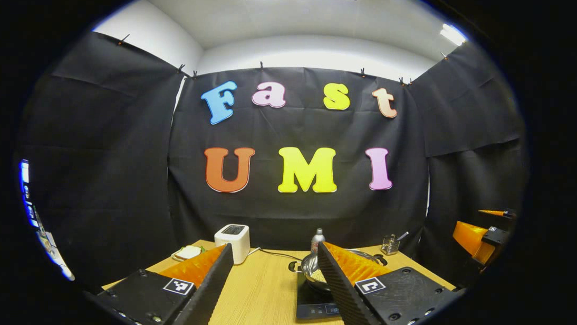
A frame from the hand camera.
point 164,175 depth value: 0.845 m
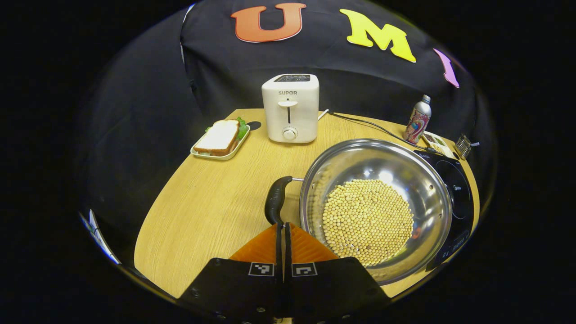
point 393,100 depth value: 0.438 m
